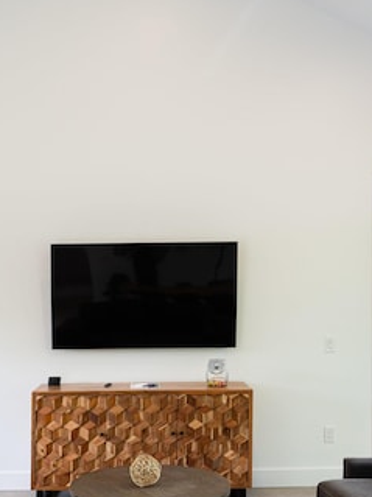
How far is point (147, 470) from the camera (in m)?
2.92
